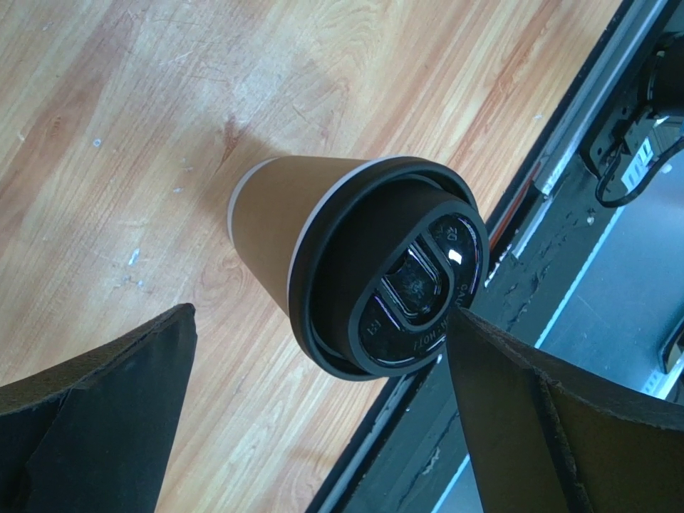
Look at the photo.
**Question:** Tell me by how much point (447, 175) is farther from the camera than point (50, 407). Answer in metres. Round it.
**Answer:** 0.10 m

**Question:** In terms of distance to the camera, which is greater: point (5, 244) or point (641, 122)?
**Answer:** point (641, 122)

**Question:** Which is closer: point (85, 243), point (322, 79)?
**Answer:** point (85, 243)

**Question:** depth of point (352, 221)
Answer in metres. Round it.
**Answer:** 0.15 m

